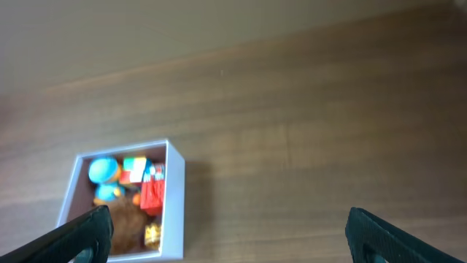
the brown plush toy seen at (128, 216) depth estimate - 0.40 metres
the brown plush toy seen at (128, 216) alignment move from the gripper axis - 0.18 metres to the left, 0.23 metres down
